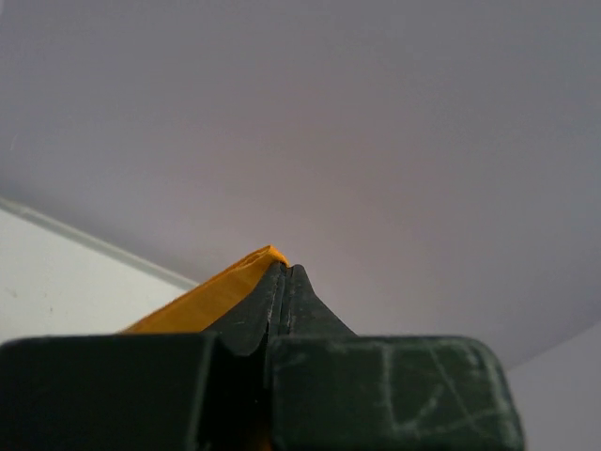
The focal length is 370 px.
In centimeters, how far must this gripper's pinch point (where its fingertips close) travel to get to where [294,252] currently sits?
53.6

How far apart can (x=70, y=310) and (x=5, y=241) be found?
0.506 feet

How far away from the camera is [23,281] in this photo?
1.772 ft

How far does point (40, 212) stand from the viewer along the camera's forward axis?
2.064 feet

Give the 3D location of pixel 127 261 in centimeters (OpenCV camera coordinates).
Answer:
(-32.7, 5.7, 67.8)

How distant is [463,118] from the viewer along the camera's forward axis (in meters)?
0.53

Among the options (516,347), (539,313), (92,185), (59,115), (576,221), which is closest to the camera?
(59,115)

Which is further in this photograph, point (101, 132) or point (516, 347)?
point (516, 347)

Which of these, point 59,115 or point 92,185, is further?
point 92,185

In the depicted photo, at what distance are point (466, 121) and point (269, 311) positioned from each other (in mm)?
536

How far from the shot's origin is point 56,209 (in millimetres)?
627

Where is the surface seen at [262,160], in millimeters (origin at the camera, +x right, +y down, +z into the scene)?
(-64, -111, 576)

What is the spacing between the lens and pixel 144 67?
49.4 centimetres

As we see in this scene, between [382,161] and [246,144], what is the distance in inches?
8.37

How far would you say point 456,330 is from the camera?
81.5cm

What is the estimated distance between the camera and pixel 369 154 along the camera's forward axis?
0.57 m

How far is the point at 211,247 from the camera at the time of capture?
679 millimetres

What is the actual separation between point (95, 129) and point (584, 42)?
682mm

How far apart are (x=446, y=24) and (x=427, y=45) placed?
0.100 feet

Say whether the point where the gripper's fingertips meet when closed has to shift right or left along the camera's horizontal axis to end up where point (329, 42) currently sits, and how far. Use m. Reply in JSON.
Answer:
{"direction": "right", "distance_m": 0.039}

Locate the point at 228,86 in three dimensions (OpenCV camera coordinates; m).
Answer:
(-0.104, -0.200, 0.510)

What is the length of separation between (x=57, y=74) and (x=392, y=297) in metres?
0.68

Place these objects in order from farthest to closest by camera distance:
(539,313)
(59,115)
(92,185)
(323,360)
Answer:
(539,313) > (92,185) > (59,115) > (323,360)

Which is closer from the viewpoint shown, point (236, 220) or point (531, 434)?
point (236, 220)

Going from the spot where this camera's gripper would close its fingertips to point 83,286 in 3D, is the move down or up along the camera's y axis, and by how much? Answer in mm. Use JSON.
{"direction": "down", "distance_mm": 73}

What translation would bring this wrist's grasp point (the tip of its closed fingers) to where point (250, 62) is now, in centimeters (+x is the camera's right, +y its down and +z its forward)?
(-6.5, -24.2, 34.2)

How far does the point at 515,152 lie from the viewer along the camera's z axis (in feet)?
1.85
